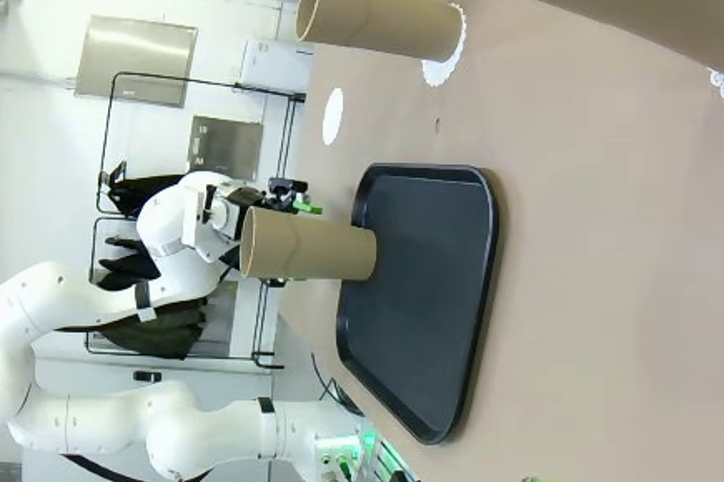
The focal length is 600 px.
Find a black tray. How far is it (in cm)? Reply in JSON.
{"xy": [408, 323], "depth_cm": 64.7}
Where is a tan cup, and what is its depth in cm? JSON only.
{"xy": [353, 10], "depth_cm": 52.4}
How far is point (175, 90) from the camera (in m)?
3.956
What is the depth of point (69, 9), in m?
3.547
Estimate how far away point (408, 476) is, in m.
0.932
